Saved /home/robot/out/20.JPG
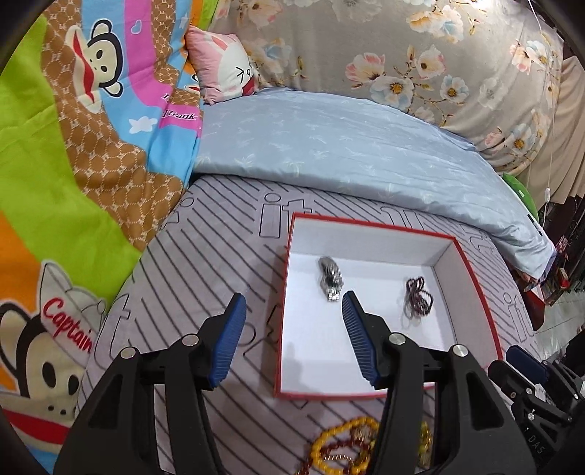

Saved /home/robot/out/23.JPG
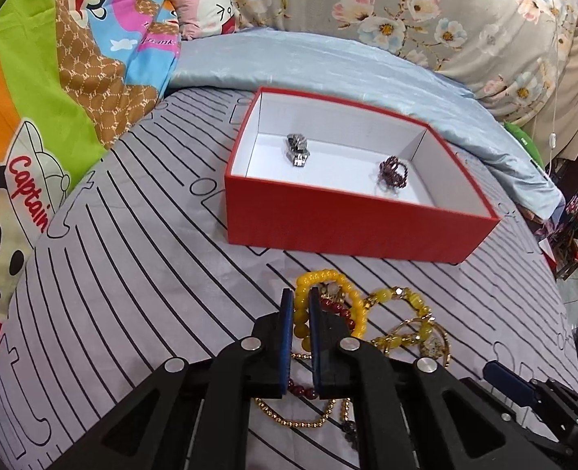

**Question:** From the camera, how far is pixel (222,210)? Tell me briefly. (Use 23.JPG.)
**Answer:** Maybe 8.3 inches.

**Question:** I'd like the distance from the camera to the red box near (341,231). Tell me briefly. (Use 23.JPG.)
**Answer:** I'd estimate 6.8 inches.

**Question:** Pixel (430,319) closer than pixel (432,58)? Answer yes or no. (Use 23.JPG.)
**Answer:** yes

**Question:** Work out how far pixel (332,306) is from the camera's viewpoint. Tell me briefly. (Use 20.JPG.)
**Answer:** 9.4 inches, roughly.

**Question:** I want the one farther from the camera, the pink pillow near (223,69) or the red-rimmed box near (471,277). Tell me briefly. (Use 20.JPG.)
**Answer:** The pink pillow is further.

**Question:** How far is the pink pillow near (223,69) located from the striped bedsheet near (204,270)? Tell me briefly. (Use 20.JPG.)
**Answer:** Around 30.7 inches.

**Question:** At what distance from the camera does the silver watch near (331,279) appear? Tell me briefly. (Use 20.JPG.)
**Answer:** The camera is 9.8 inches from the silver watch near (331,279).

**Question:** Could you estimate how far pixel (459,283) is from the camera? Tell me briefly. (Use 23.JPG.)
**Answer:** 7.8 inches from the camera.

